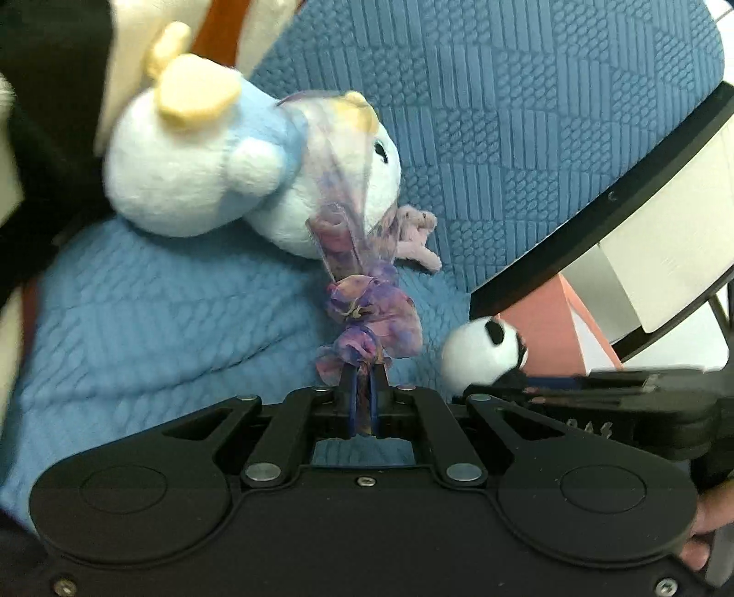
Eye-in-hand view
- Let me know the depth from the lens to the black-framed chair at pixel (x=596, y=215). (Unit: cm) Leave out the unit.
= 30.3
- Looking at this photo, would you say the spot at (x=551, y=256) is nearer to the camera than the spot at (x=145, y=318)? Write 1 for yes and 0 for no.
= 0
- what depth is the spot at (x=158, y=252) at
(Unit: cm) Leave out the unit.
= 18.5
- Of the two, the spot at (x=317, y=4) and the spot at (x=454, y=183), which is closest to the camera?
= spot at (x=317, y=4)
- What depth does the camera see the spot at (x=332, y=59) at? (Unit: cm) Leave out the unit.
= 25.8
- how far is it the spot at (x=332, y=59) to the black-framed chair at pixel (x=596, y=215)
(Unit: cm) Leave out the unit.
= 31.0
